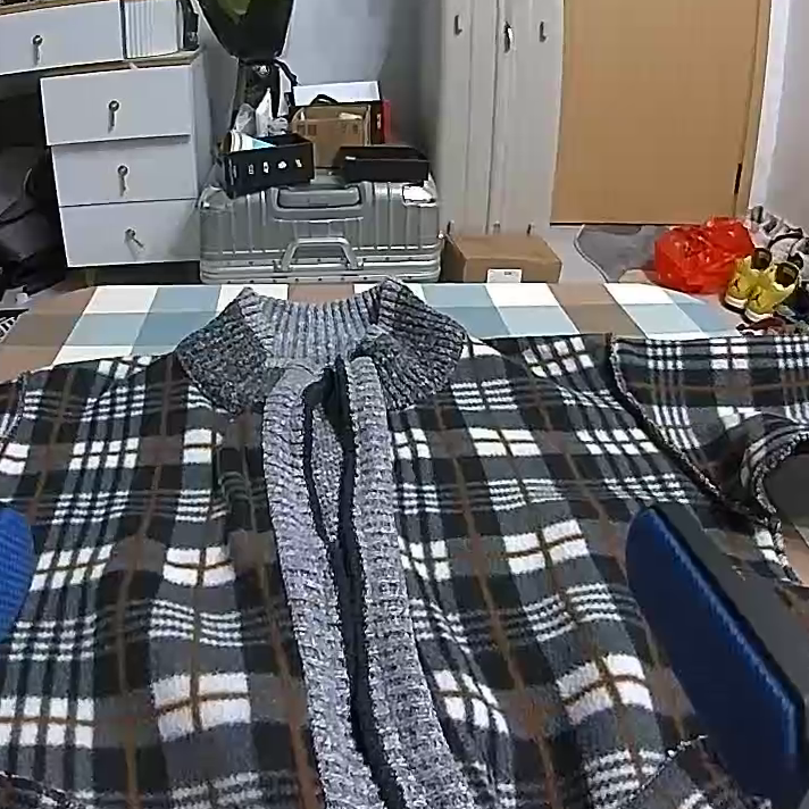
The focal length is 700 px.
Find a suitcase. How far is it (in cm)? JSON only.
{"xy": [324, 230], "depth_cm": 107.3}
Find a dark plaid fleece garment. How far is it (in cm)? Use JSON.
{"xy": [330, 686], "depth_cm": 21.3}
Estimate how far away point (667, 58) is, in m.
1.750
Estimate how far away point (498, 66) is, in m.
1.140
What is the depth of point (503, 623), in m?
0.242
